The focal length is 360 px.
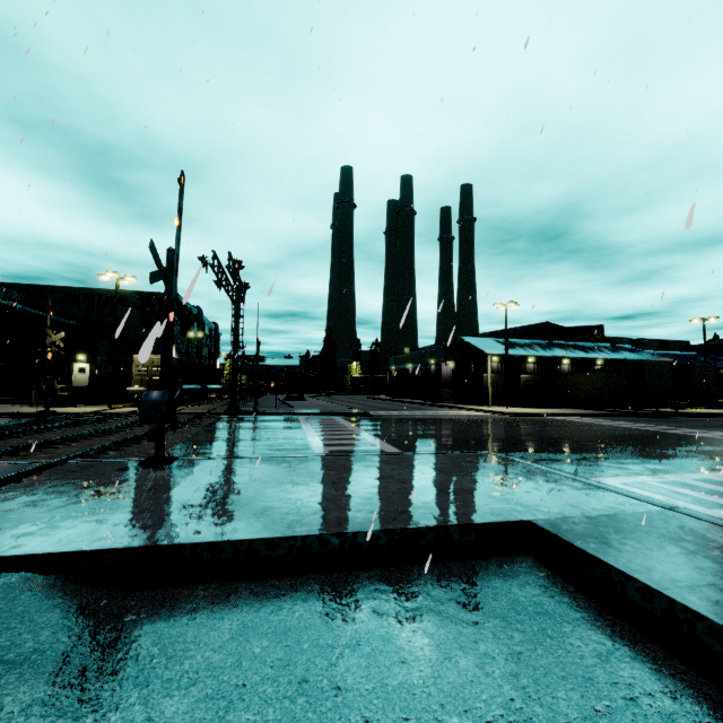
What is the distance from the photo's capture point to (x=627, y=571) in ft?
12.3

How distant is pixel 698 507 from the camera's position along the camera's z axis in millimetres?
6652

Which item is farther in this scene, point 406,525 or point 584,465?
point 584,465

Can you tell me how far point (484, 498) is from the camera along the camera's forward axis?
20.1ft

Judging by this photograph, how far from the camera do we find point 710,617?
299 cm

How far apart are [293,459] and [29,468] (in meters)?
5.22

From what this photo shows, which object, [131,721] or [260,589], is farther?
[260,589]

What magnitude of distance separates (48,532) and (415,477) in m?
5.84

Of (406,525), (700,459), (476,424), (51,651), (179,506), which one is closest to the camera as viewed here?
(51,651)

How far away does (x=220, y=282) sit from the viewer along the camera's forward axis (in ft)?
69.1

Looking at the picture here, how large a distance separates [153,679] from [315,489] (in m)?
3.78

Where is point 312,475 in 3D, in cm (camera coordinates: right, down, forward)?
(-103, 237, 755)

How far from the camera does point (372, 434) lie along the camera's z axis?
16234mm

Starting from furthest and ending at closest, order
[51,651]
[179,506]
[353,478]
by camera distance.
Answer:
[353,478] > [179,506] > [51,651]

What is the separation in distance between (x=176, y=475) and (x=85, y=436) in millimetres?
8168

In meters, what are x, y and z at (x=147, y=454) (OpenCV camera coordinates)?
(-6.18, 2.69, 10.44)

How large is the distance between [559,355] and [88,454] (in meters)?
41.2

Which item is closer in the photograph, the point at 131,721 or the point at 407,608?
the point at 131,721

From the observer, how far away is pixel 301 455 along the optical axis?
948 centimetres

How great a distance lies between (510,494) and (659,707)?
12.4ft

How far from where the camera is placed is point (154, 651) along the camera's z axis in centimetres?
306

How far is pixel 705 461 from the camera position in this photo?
11133mm

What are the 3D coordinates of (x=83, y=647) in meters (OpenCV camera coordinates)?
(-2.36, 2.42, 3.06)
